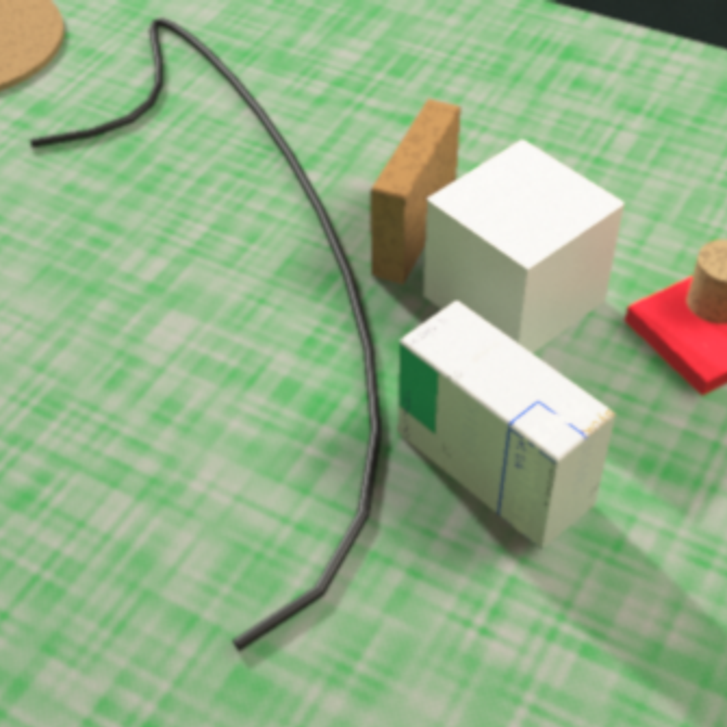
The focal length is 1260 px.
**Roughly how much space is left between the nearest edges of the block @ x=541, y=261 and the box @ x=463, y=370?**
about 2.8 centimetres

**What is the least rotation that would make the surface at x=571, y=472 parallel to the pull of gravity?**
about 0°

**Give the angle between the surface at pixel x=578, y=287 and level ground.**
about 90°

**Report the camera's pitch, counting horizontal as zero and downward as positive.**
about 48°

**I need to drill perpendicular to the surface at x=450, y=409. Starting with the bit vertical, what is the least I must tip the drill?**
about 90°

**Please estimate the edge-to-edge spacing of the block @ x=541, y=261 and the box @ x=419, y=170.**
about 1.0 centimetres

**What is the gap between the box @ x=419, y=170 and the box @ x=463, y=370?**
about 5.9 centimetres

